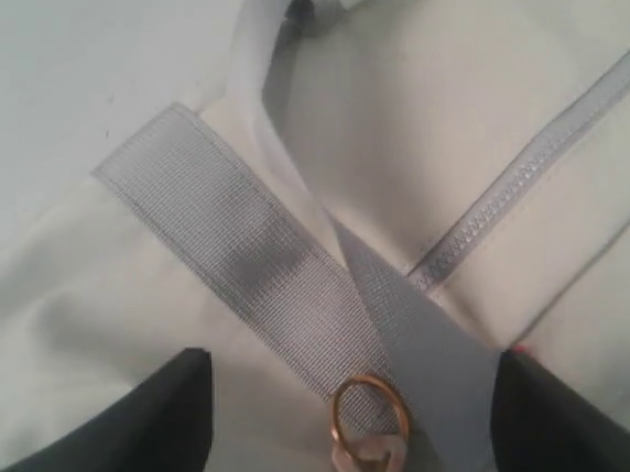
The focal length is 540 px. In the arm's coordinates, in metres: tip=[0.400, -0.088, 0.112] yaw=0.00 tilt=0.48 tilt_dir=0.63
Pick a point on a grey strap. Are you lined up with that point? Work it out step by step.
Grey strap: at (242, 259)
Going straight down, the gripper lands at: (281, 321)
Offset right in the image ≈ -0.011 m
Offset up in the image ≈ 0.020 m
Image right, in the arm's axes = (cos(yaw), sin(yaw)) = (cos(0.00), sin(0.00)) = (1.000, 0.000)
Image up, in the arm's axes = (-sin(yaw), cos(yaw)) = (0.000, 1.000)
Move = offset right × image right + offset up × image up = -0.011 × (1.000, 0.000) + 0.020 × (0.000, 1.000) = (-0.011, 0.020) m
Target = tip + move = (0.400, -0.088) + (-0.011, 0.020) = (0.389, -0.068) m
Distance to move = √((-0.011)² + 0.020²) = 0.023 m
Lined up (within 0.02 m)? 0.023 ≥ 0.02, so no
